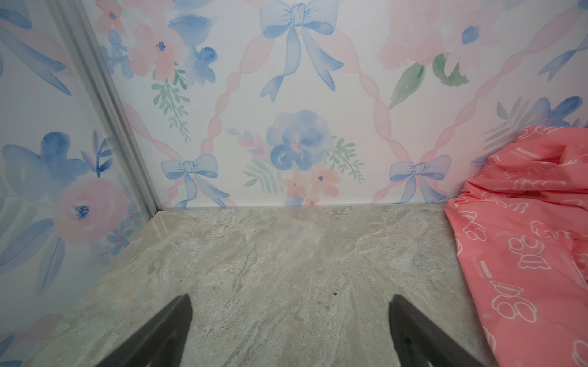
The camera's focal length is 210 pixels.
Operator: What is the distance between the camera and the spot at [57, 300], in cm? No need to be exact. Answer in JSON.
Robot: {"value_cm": 35}
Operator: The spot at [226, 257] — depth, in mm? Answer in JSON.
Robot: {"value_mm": 394}
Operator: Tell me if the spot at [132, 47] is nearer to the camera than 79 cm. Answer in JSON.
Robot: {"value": true}
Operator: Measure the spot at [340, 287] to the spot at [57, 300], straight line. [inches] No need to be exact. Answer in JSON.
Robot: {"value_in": 19}
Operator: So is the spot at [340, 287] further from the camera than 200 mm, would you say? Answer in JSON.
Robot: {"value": true}
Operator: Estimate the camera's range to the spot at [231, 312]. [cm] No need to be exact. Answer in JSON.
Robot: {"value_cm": 31}
